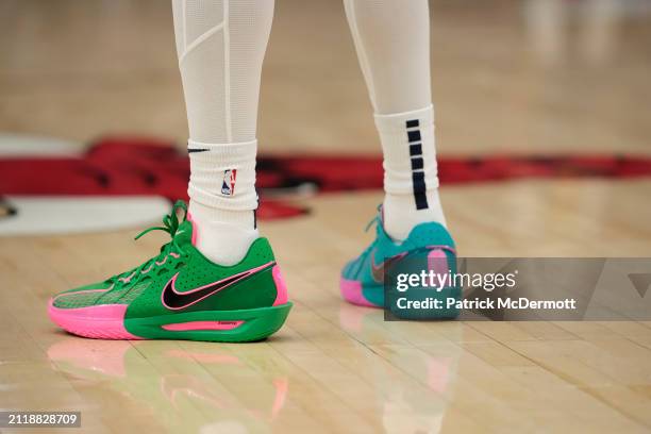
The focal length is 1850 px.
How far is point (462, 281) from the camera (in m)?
2.522
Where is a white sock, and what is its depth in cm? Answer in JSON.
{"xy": [409, 171], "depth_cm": 249.2}
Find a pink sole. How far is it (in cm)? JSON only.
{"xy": [93, 321], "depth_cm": 235.7}
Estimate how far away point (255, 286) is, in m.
2.341
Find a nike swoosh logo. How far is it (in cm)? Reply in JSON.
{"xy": [204, 290], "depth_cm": 234.2}
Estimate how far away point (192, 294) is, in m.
2.345
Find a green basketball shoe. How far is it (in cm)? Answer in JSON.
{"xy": [180, 295], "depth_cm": 234.7}
